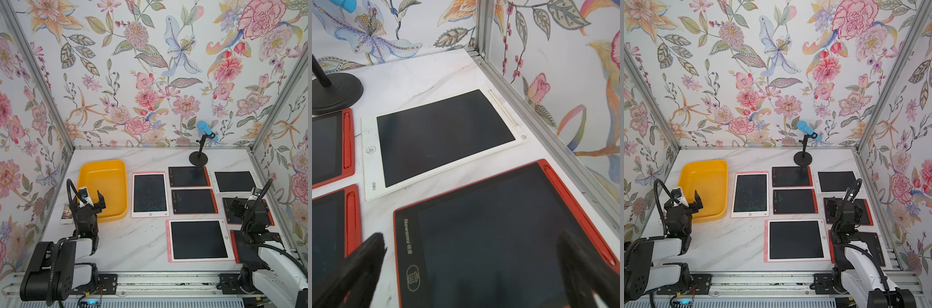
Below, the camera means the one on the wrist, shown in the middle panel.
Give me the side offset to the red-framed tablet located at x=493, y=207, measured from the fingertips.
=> For the red-framed tablet located at x=493, y=207: 3 cm right.
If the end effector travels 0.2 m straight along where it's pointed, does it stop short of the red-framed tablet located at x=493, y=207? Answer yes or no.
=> no
